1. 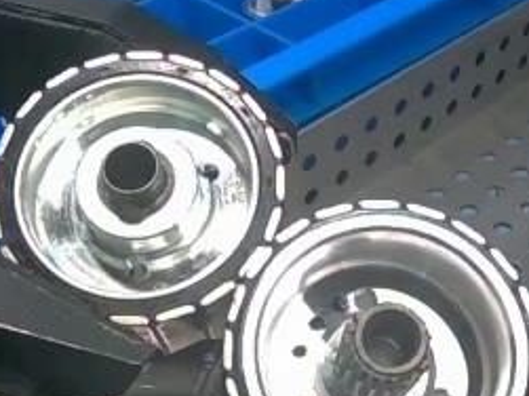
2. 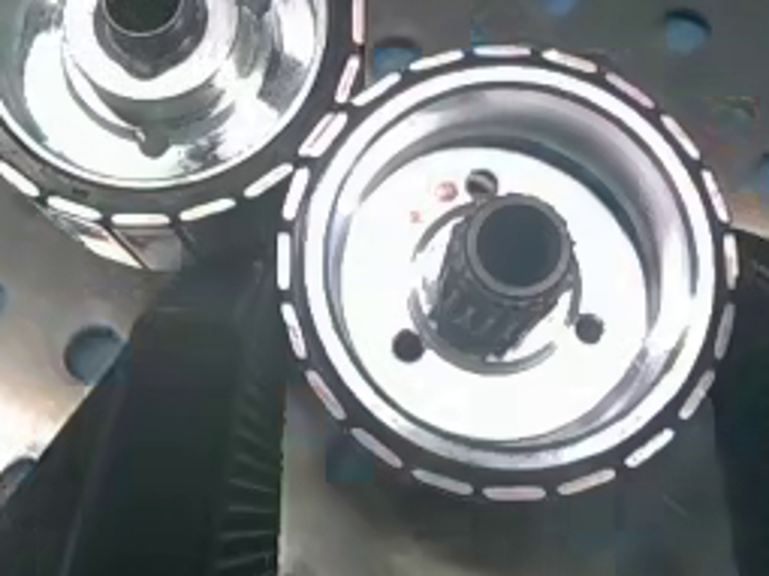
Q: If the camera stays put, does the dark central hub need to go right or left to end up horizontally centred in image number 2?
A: left
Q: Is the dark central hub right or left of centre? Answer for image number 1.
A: left
